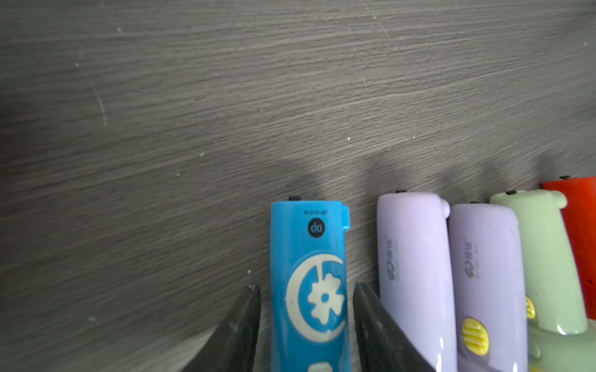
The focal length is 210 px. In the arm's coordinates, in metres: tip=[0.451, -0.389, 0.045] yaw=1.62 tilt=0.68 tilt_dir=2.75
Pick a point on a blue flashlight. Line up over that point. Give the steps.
Blue flashlight: pixel (308, 251)
Going straight down, the gripper lands at: (304, 296)
Offset right in the picture ≈ -0.004 m
Offset up in the picture ≈ 0.022 m
Picture right, in the arm's axes = (cos(yaw), sin(yaw)) = (cos(1.62), sin(1.62)) = (-0.049, 0.999)
Picture up, in the arm's axes = (-sin(yaw), cos(yaw)) = (-0.999, -0.049)
Move = offset right × picture right + offset up × picture up = -0.004 × (-0.049, 0.999) + 0.022 × (-0.999, -0.049) = (-0.022, -0.005) m
Target = tip + move = (0.451, -0.389) + (-0.022, -0.005) = (0.429, -0.394) m
Distance to move = √((-0.022)² + (-0.005)²) = 0.023 m
Lined up already (within 0.02 m)? 0.023 ≥ 0.02, so no
